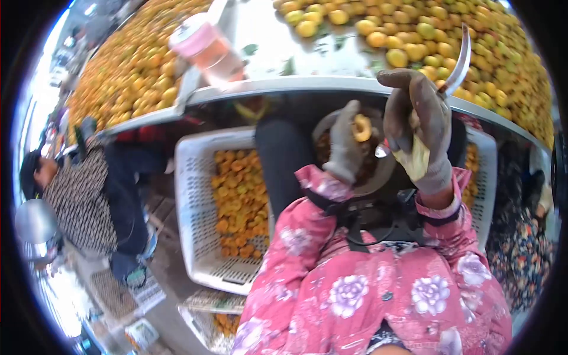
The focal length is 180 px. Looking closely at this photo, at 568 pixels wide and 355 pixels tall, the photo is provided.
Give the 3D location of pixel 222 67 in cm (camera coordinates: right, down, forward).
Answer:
(-12.3, -19.3, 26.9)

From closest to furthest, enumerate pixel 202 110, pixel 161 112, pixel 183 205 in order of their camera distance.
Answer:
pixel 161 112, pixel 183 205, pixel 202 110

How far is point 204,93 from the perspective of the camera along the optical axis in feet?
0.986

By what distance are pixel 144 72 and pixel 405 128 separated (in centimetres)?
72.1

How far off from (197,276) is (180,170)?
409 mm

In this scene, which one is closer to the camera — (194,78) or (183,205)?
(194,78)

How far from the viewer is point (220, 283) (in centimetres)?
54.1

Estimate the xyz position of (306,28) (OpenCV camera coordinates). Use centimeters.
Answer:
(3.6, -31.7, 29.7)

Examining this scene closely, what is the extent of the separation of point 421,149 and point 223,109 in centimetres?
76.1

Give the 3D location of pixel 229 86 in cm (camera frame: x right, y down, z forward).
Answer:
(-11.4, -16.7, 29.9)

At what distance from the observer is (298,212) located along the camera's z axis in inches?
11.55

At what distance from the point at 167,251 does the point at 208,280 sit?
0.686 meters

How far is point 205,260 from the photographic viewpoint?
26.30 inches

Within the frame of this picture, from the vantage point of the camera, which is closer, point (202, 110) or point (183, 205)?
point (183, 205)

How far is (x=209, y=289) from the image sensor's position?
73.2 centimetres

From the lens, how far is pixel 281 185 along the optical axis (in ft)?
1.027

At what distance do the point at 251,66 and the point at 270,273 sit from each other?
0.409 metres

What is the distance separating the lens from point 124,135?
0.557 meters

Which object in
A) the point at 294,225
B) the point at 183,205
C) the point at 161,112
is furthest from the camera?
the point at 183,205

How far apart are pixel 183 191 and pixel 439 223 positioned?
70.3cm

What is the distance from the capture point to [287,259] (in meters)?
0.278

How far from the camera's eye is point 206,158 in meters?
0.715

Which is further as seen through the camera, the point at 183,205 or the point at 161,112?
the point at 183,205
